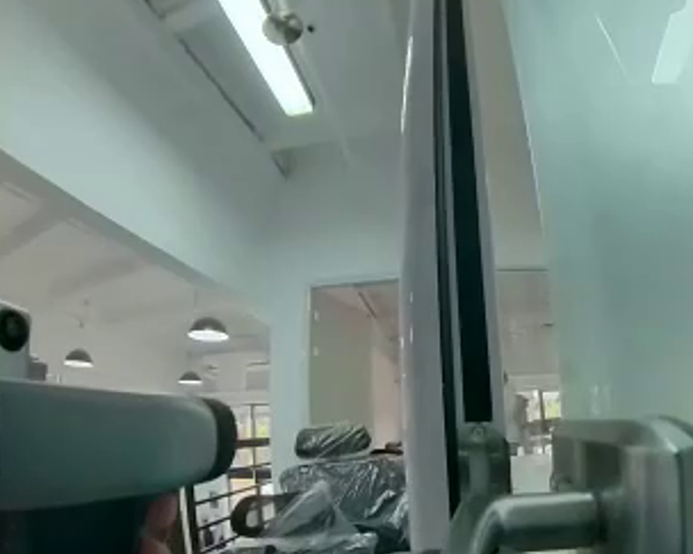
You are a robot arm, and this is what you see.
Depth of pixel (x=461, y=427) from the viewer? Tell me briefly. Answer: 0.24 metres or so.
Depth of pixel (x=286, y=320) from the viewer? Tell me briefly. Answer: 3.42 metres or so.
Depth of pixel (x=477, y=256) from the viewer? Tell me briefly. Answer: 0.29 metres or so.
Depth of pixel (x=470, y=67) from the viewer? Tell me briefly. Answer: 0.39 metres or so.
